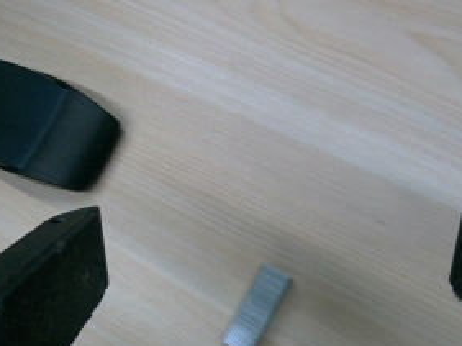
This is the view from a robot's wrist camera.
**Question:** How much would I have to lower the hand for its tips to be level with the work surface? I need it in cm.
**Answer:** 4.0

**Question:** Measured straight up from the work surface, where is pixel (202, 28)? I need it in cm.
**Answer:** 0.0

